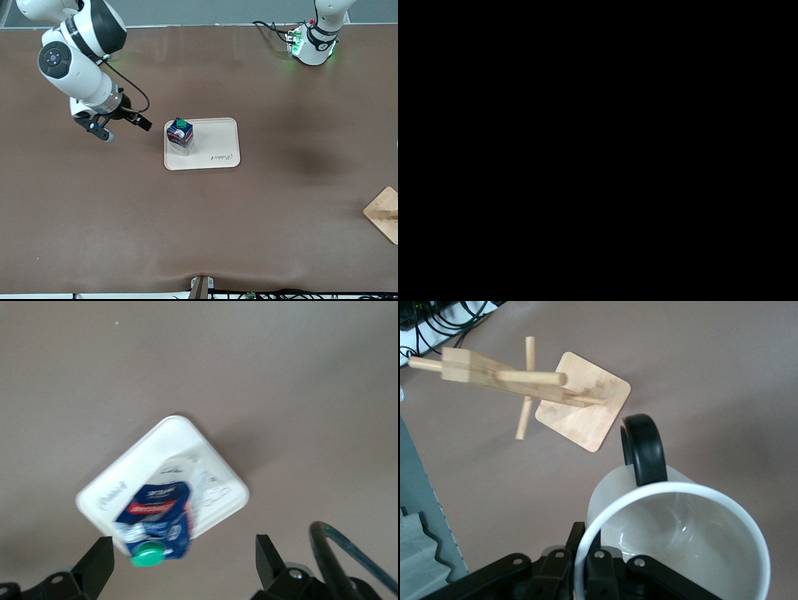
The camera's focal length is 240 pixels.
the point at [587, 323] depth (from camera): 49.5cm
camera-to-rack @ [512, 379] distance: 20.4cm
larger camera distance the point at [744, 458] or the cup @ [679, 544]: The point at [744, 458]
shallower of the point at [535, 505] and the point at [673, 459]: The point at [673, 459]
measured depth of the point at [786, 486]: 44.9cm
the cup @ [679, 544] / the point at [713, 527] distance: 3.7cm
viewer distance to the point at [713, 527]: 15.6cm
range to the point at [570, 518]: 55.1cm
